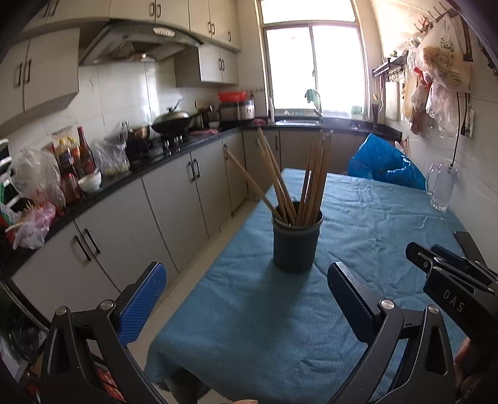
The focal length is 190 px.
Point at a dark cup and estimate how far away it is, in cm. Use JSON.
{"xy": [296, 241], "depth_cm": 26.9}
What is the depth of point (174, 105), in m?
1.504
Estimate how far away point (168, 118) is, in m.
1.119
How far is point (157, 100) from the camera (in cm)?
131.5
